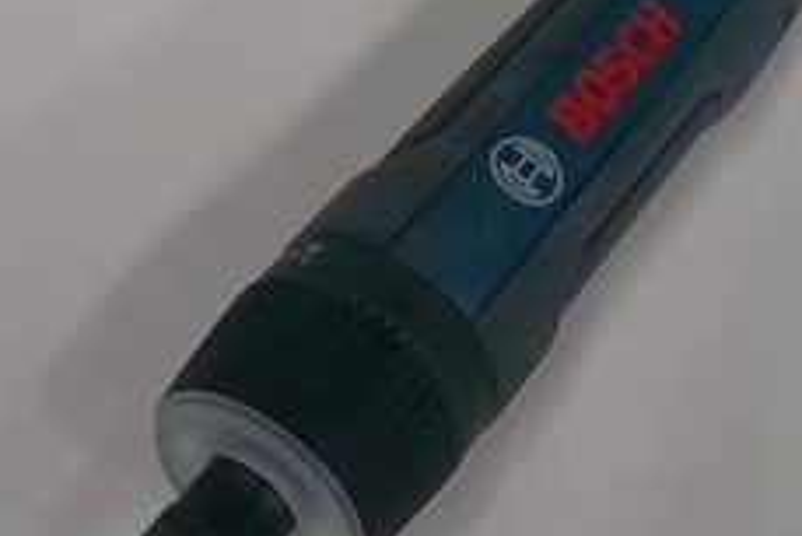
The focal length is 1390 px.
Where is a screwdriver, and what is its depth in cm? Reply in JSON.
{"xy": [334, 401], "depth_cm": 17.7}
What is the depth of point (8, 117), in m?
0.227
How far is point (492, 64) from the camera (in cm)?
20.7
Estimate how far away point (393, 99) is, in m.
0.237
